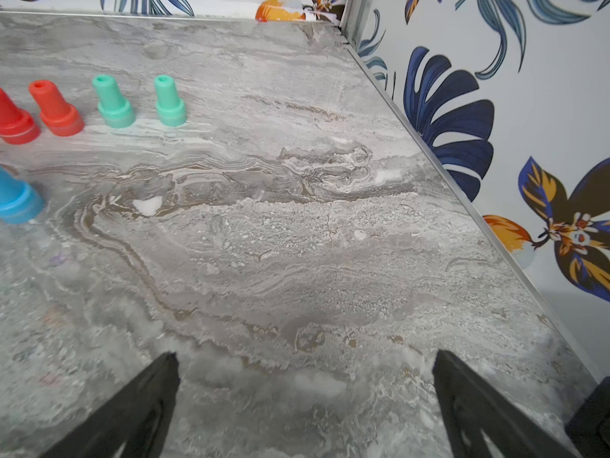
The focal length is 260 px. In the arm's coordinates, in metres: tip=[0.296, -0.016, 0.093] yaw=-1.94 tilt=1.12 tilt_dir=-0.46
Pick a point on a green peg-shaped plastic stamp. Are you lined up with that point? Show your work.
Green peg-shaped plastic stamp: at (115, 108)
Going straight down, the gripper lands at: (285, 393)
Error right in the picture ≈ -0.170 m
Error up in the picture ≈ 0.200 m
Picture right, in the arm's axes = (cos(yaw), sin(yaw)) = (cos(-1.94), sin(-1.94)) = (-0.361, -0.933)
Picture up, in the arm's axes = (-sin(yaw), cos(yaw)) = (0.933, -0.361)
Move = error right × picture right + error up × picture up = -0.170 × (-0.361, -0.933) + 0.200 × (0.933, -0.361) = (0.248, 0.086) m
Goal = tip + move = (0.296, -0.016) + (0.248, 0.086) = (0.544, 0.070) m
Length of the move = √(0.248² + 0.086²) = 0.262 m
Lined up (within 0.02 m)? 0.262 ≥ 0.02, so no
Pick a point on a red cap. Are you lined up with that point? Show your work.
Red cap: at (61, 117)
Going straight down, the gripper lands at: (285, 393)
Error right in the picture ≈ -0.206 m
Error up in the picture ≈ 0.182 m
Picture right, in the arm's axes = (cos(yaw), sin(yaw)) = (cos(-1.94), sin(-1.94)) = (-0.361, -0.933)
Picture up, in the arm's axes = (-sin(yaw), cos(yaw)) = (0.933, -0.361)
Move = error right × picture right + error up × picture up = -0.206 × (-0.361, -0.933) + 0.182 × (0.933, -0.361) = (0.244, 0.126) m
Goal = tip + move = (0.296, -0.016) + (0.244, 0.126) = (0.540, 0.110) m
Length of the move = √(0.244² + 0.126²) = 0.275 m
Lined up (within 0.02 m)? 0.275 ≥ 0.02, so no
